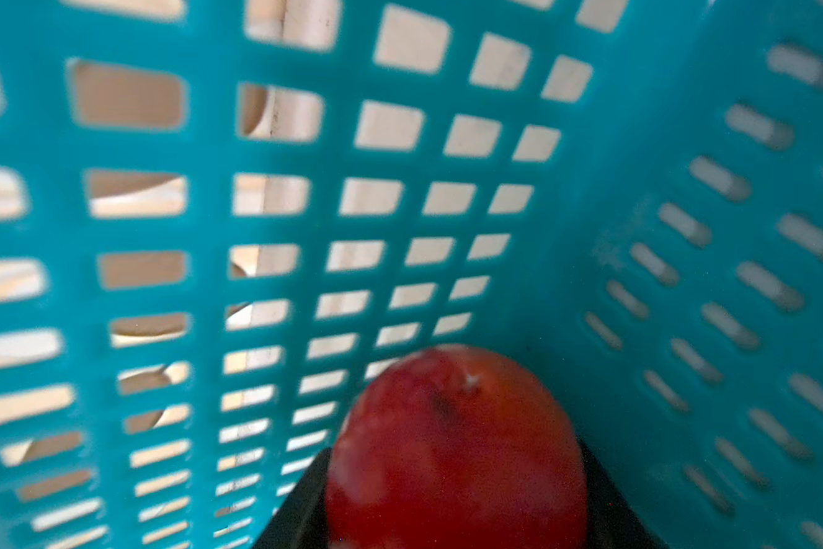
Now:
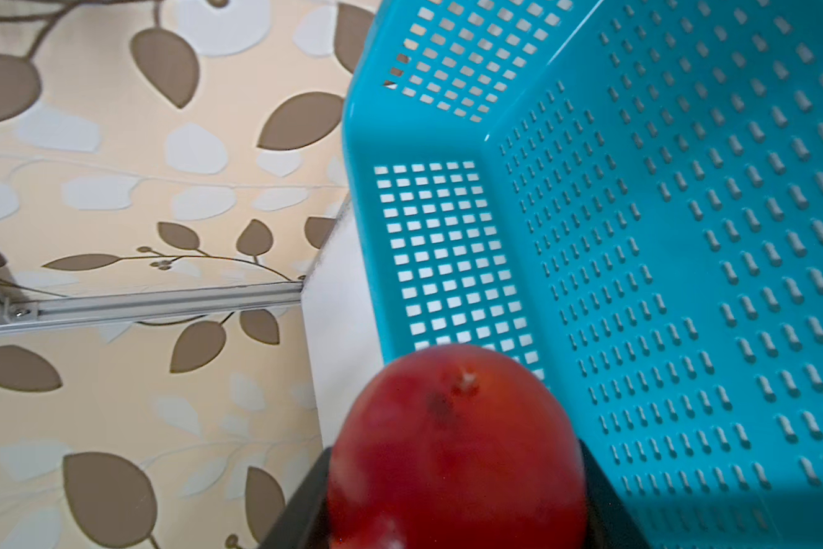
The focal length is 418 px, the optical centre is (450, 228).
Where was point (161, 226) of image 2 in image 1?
out of view
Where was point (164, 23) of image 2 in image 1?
out of view
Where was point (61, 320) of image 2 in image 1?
out of view
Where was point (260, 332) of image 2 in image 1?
out of view
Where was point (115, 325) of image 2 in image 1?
out of view
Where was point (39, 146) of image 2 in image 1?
out of view
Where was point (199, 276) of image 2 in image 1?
out of view
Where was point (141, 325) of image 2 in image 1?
out of view
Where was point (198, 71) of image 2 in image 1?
out of view
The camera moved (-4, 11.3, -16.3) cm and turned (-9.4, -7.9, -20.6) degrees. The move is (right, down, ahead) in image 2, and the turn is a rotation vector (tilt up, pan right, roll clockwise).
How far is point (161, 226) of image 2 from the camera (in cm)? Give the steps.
In image 1: out of view, so can't triangulate
Depth by eye: about 56.5 cm
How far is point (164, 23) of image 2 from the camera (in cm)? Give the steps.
In image 1: out of view, so can't triangulate
Depth by eye: about 35.1 cm
